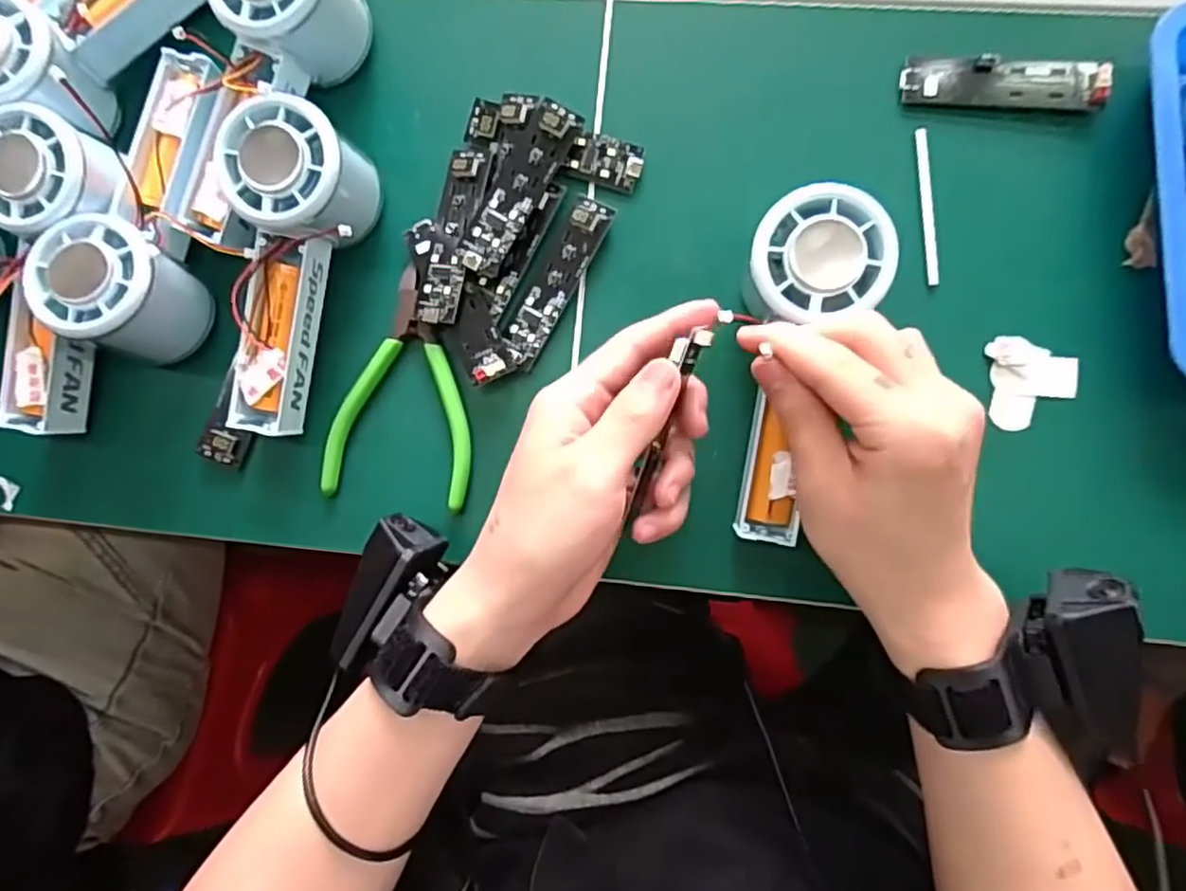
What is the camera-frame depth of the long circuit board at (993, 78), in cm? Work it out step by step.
Edges: (899, 78), (1112, 86)
Physical span across the line of sight ≈ 10.2 cm
Span in pixels = √((1112 − 899)² + (86 − 78)²) = 213 px
Focal length ≈ 680 px
Depth = focal length × physical span ÷ span in pixels = 680 × 10.2 ÷ 213 = 32.6 cm
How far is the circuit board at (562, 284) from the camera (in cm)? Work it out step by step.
Edges: (605, 206), (516, 369)
Physical span across the line of sight ≈ 9.3 cm
Span in pixels = √((605 − 516)² + (369 − 206)²) = 186 px
Depth = focal length × physical span ÷ span in pixels = 680 × 9.3 ÷ 186 = 34.0 cm
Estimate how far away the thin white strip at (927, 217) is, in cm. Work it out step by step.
Edges: (920, 127), (934, 287)
Physical span across the line of sight ≈ 7.8 cm
Span in pixels = √((934 − 920)² + (287 − 127)²) = 161 px
Depth = focal length × physical span ÷ span in pixels = 680 × 7.8 ÷ 161 = 32.9 cm
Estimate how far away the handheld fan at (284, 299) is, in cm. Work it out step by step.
Edges: (283, 92), (299, 434)
Physical span across the line of sight ≈ 16.8 cm
Span in pixels = √((299 − 283)² + (434 − 92)²) = 342 px
Depth = focal length × physical span ÷ span in pixels = 680 × 16.8 ÷ 342 = 33.4 cm
